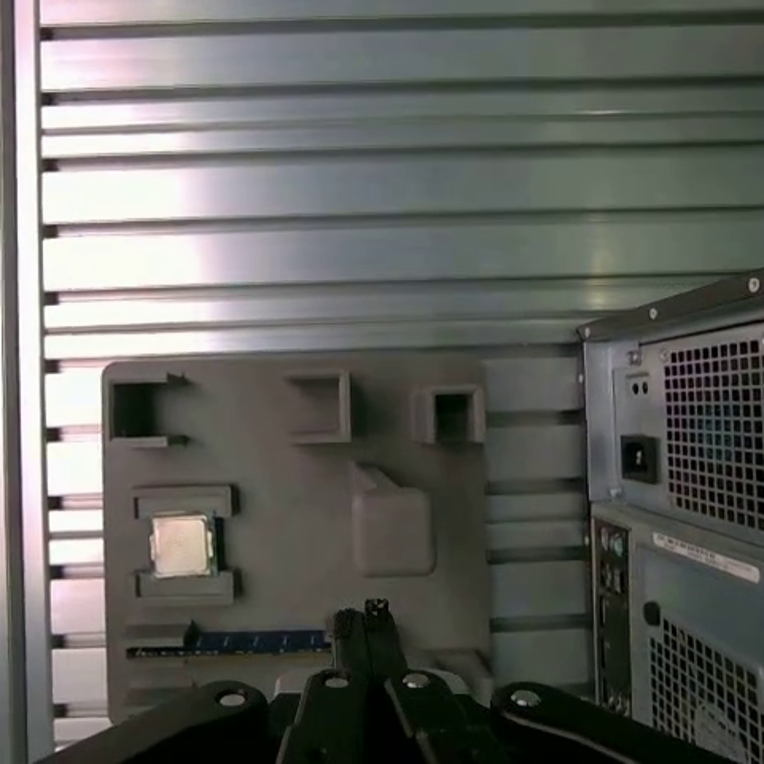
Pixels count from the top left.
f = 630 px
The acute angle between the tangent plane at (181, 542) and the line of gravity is 89 deg.
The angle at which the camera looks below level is 84 deg.
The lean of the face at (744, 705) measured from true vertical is 2 deg.
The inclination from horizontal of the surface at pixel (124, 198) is 0 deg.
